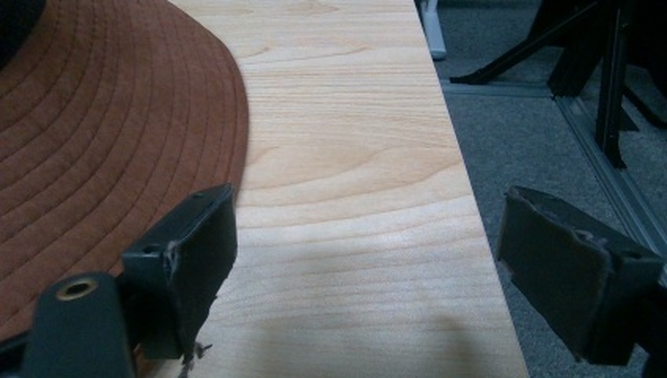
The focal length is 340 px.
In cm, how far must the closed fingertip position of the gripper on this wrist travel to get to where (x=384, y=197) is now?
4.1

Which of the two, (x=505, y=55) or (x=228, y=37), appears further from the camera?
(x=505, y=55)

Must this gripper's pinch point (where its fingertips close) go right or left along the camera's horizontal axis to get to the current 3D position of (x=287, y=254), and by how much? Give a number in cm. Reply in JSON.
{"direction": "left", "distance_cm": 2.7}

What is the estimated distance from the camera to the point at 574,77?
113.7 centimetres

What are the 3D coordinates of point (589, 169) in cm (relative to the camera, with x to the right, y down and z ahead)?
(74.7, -5.6, 98.9)

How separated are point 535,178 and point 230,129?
1.014 metres

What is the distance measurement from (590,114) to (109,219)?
1402mm

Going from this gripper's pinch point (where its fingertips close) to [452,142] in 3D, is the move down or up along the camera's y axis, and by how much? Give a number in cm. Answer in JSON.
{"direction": "up", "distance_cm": 3.0}

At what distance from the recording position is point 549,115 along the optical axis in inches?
44.86

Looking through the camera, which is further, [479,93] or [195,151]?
[479,93]

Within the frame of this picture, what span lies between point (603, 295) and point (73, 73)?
0.590ft

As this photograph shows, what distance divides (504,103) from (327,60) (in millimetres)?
1148

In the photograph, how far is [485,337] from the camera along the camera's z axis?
0.369 feet

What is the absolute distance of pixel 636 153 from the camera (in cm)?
102.5

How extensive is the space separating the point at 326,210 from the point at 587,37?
4.172 feet

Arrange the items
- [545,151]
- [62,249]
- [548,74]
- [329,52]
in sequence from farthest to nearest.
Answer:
[548,74], [545,151], [329,52], [62,249]

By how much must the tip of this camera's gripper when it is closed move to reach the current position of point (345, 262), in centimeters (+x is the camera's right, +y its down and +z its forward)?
(-0.4, 2.1, 1.8)

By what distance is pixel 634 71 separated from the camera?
126.1 centimetres

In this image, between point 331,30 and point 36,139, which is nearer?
point 36,139

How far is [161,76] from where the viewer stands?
0.169 metres

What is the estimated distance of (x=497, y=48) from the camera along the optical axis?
140.6cm

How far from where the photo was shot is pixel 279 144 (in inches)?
6.77

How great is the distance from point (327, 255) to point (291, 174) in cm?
4.6

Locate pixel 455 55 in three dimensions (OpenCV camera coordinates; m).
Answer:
(0.490, -0.531, 1.364)

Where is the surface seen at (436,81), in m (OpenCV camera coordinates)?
(0.062, -0.065, 0.206)

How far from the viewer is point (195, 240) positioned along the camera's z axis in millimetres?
72

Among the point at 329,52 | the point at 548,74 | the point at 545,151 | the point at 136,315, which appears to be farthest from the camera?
the point at 548,74
